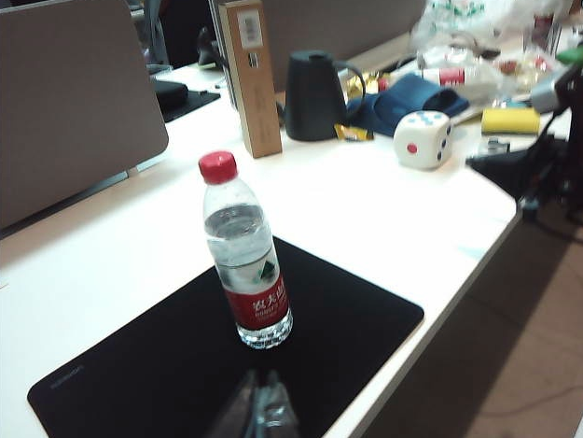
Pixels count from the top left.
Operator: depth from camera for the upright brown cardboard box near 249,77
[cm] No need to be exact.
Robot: 81 centimeters.
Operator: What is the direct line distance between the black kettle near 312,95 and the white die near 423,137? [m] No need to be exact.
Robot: 0.27 meters.
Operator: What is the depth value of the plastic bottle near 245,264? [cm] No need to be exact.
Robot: 40 centimeters.
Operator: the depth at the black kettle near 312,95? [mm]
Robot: 888 millimeters.
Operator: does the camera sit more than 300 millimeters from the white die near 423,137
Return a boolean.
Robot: True
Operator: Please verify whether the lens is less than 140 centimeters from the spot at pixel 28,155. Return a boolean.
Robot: True
